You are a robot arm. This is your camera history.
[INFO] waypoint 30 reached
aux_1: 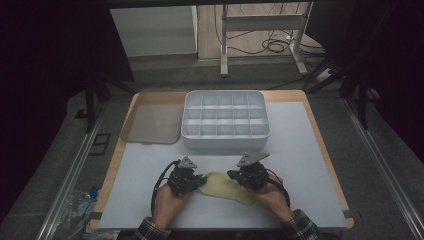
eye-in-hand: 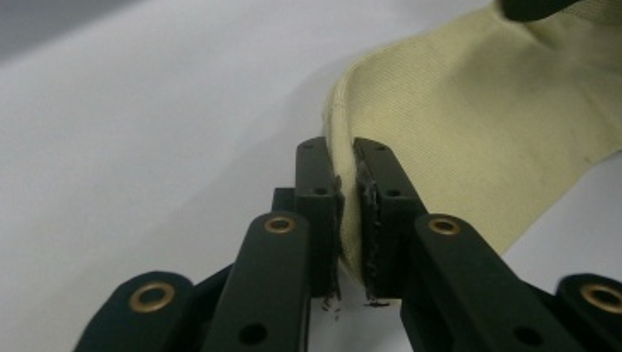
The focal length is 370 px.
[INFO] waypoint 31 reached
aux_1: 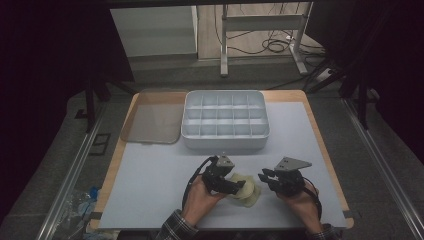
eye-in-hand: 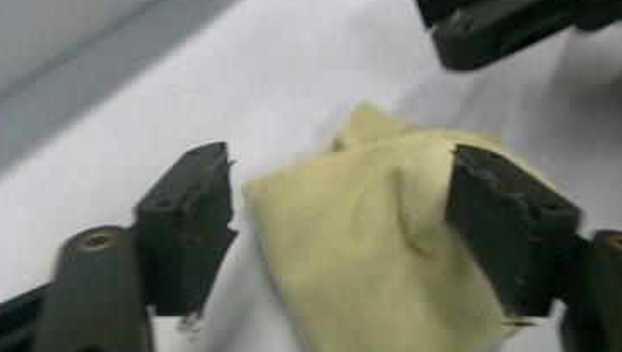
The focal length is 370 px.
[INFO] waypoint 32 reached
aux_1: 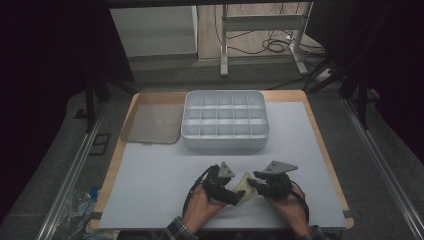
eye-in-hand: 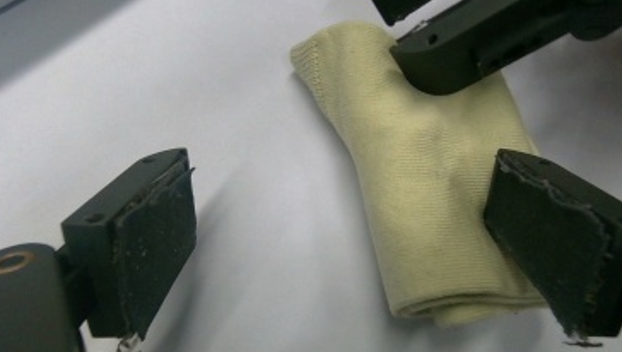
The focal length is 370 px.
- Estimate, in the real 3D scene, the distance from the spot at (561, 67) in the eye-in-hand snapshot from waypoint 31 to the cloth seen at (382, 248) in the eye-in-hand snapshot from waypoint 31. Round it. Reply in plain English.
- The straight-line distance between the spot at (561, 67) in the eye-in-hand snapshot from waypoint 31 and the cloth seen at (382, 248) in the eye-in-hand snapshot from waypoint 31 is 0.16 metres.
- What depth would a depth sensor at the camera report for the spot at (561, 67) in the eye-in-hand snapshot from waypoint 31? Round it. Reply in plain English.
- Seen from the camera, the spot at (561, 67) in the eye-in-hand snapshot from waypoint 31 lies at a depth of 0.20 metres.
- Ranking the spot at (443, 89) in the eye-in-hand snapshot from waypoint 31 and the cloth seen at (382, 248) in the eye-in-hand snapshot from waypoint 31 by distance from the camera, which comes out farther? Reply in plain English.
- As for the spot at (443, 89) in the eye-in-hand snapshot from waypoint 31 and the cloth seen at (382, 248) in the eye-in-hand snapshot from waypoint 31, the farther away is the spot at (443, 89) in the eye-in-hand snapshot from waypoint 31.
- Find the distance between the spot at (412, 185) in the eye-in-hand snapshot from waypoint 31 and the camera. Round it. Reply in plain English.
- The distance from the camera to the spot at (412, 185) in the eye-in-hand snapshot from waypoint 31 comes out to 0.13 metres.
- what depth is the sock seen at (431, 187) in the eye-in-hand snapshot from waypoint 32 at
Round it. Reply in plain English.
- The picture puts the sock seen at (431, 187) in the eye-in-hand snapshot from waypoint 32 at a depth of 0.09 metres.
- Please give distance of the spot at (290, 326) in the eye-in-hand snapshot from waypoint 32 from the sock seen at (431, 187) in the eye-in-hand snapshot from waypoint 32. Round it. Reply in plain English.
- The distance of the spot at (290, 326) in the eye-in-hand snapshot from waypoint 32 from the sock seen at (431, 187) in the eye-in-hand snapshot from waypoint 32 is about 0.05 metres.
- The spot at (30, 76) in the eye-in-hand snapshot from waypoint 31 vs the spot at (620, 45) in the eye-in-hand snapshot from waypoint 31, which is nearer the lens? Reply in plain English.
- Of the spot at (30, 76) in the eye-in-hand snapshot from waypoint 31 and the spot at (620, 45) in the eye-in-hand snapshot from waypoint 31, the camera is closer to the spot at (30, 76) in the eye-in-hand snapshot from waypoint 31.
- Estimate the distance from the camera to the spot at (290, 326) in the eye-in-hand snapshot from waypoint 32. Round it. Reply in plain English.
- Relative to the camera, the spot at (290, 326) in the eye-in-hand snapshot from waypoint 32 sits at a depth of 0.10 metres.
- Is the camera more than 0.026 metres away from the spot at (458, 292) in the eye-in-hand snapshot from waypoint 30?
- Yep.
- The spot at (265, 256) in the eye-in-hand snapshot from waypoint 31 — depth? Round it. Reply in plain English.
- The depth of the spot at (265, 256) in the eye-in-hand snapshot from waypoint 31 is 0.13 metres.
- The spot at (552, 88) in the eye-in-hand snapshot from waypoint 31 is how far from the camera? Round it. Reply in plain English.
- The distance between the lens and the spot at (552, 88) in the eye-in-hand snapshot from waypoint 31 is 0.20 metres.
